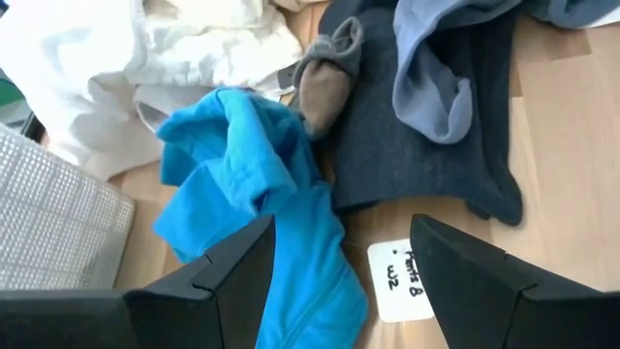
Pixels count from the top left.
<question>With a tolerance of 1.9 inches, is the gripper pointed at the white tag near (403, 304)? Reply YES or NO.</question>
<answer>NO</answer>
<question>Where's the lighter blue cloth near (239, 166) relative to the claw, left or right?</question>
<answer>left</answer>
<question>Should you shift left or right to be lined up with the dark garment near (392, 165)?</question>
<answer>right</answer>
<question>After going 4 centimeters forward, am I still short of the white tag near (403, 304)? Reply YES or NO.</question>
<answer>YES</answer>
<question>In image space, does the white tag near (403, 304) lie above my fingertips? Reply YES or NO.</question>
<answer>NO</answer>
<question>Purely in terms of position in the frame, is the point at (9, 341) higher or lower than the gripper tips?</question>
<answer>lower</answer>
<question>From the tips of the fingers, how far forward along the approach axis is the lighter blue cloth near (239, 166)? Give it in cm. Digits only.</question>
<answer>6.6</answer>
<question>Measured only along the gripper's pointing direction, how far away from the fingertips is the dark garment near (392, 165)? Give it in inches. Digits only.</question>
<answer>2.9</answer>
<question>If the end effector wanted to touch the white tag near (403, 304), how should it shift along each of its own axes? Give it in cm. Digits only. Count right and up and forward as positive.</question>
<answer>[5.1, -9.7, 7.3]</answer>
